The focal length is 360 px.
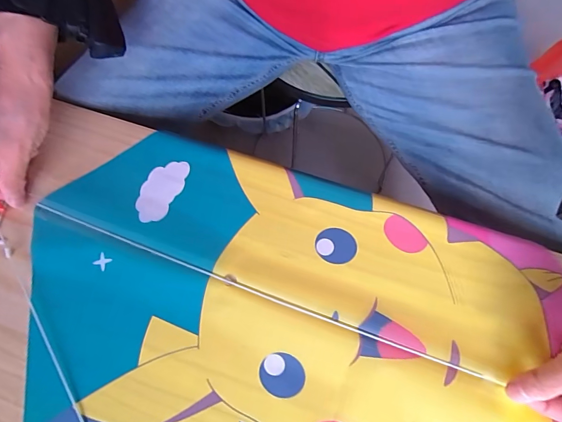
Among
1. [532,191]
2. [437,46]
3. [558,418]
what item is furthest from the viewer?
[437,46]

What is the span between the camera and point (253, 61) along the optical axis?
0.448 meters

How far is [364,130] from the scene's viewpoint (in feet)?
3.138

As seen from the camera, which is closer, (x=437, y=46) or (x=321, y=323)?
(x=321, y=323)

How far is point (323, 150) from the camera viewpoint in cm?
91.8

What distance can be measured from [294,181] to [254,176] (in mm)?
39

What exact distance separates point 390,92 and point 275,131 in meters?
0.580

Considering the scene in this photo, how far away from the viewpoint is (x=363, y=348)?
29.6 cm

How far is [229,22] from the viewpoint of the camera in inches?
16.81

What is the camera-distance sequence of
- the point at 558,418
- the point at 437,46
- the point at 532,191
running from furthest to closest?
the point at 437,46
the point at 532,191
the point at 558,418

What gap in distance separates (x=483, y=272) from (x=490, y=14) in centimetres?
28.5

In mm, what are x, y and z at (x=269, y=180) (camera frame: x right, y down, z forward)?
(-11, -31, 357)

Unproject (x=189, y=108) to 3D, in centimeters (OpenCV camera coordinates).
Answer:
(-11.7, -13.0, 46.0)

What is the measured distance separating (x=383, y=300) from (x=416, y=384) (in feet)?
0.223

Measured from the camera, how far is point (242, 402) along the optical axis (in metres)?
0.287

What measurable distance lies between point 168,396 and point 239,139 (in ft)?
2.451

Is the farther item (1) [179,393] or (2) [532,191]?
(2) [532,191]

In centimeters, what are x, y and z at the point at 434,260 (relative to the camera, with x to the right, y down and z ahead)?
(13.9, 4.5, 32.6)

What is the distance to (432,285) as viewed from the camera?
0.318 meters

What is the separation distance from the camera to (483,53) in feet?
1.253

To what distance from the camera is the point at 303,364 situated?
29.7 centimetres

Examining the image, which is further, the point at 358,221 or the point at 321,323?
the point at 358,221

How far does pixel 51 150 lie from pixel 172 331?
0.232m
